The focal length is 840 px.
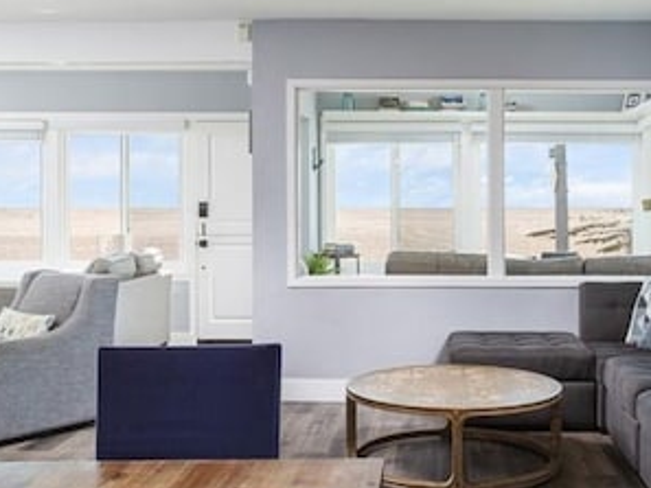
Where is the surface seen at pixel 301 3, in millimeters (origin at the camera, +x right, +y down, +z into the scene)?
(-138, -1488, 5216)

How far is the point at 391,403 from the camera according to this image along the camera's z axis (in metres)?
3.67

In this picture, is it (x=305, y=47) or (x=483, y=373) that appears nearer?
(x=483, y=373)

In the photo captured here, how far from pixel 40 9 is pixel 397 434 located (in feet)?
12.1

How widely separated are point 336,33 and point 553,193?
1.88 meters

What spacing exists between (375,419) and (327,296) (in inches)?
38.3

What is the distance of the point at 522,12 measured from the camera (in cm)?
524

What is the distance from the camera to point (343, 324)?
5.70m

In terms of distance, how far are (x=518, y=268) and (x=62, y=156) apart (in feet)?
16.0

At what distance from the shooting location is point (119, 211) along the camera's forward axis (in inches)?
337

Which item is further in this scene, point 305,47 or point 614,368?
point 305,47

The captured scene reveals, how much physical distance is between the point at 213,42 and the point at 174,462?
4.72 m

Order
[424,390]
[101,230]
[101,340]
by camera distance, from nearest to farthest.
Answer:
1. [424,390]
2. [101,340]
3. [101,230]

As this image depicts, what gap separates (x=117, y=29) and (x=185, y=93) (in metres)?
2.07

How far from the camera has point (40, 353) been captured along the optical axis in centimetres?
500

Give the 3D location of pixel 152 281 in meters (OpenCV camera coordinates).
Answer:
(-1.36, 0.30, 7.04)

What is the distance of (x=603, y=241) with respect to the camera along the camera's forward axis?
5811mm

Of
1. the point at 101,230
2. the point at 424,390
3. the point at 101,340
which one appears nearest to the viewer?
the point at 424,390

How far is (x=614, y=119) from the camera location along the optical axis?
572 centimetres

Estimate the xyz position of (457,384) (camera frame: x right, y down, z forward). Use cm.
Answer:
(64, 68, 403)

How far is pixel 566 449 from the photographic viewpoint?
438cm

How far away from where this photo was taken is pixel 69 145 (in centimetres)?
854
